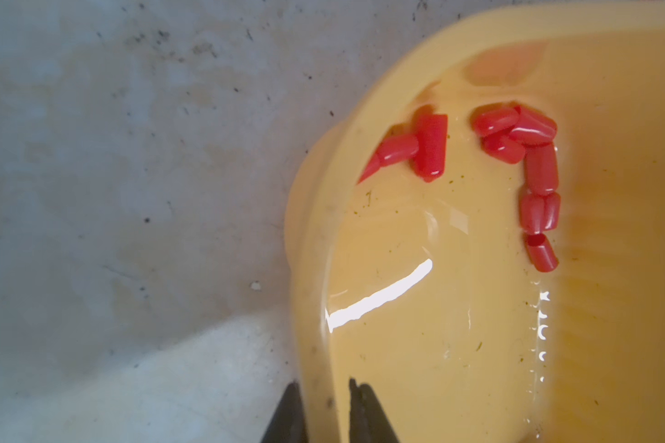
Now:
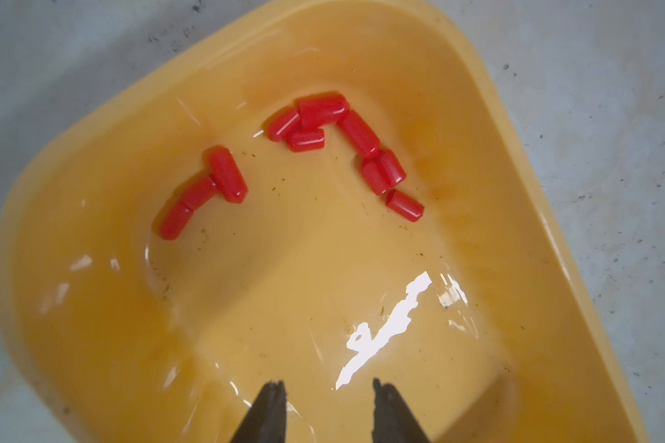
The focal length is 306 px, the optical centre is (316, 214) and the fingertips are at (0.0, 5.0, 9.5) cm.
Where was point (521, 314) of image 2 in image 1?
[604, 389]
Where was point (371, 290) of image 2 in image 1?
[475, 323]
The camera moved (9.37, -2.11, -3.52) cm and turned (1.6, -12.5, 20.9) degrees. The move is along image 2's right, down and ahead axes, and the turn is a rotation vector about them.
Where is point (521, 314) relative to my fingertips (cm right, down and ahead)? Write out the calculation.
Match in image 1: (604, 389)
Lens distortion: small
Without the rotation = (604, 389) rotated by (-1.6, 12.5, -20.9) degrees = (840, 291)
Parallax in x = 840 − 521 = 319 px
Pixels from centre = 840 − 316 = 524 px
Depth = (focal length × move right − pixels from centre × move ahead) ÷ parallax = (306 × 9.37 − 524 × (-3.52)) ÷ 319 = (2867.22 − (-1844.48)) ÷ 319 = 4711.7 ÷ 319 = 14.8 cm
Right of the camera ≈ 9.9 cm
Down from the camera ≈ 4.5 cm
From the fingertips = (right, down, depth) − fingertips = (9.9, 4.5, 14.8) − (0.0, 5.0, 9.5) = (9.9, -0.5, 5.3) cm
Between the fingers? no
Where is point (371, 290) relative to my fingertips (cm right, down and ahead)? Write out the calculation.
Match in image 1: (475, 323)
Lens distortion: small
Without the rotation = (475, 323) rotated by (-1.6, 12.5, -20.9) degrees = (611, 263)
Parallax in x = 611 − 371 = 240 px
Pixels from centre = 611 − 316 = 295 px
Depth = (focal length × move right − pixels from centre × move ahead) ÷ parallax = (306 × 9.37 − 295 × (-3.52)) ÷ 240 = (2867.22 − (-1038.4)) ÷ 240 = 3905.62 ÷ 240 = 16.3 cm
Right of the camera ≈ 2.9 cm
Down from the camera ≈ 3.8 cm
From the fingertips = (right, down, depth) − fingertips = (2.9, 3.8, 16.3) − (0.0, 5.0, 9.5) = (2.9, -1.2, 6.8) cm
Between the fingers? no
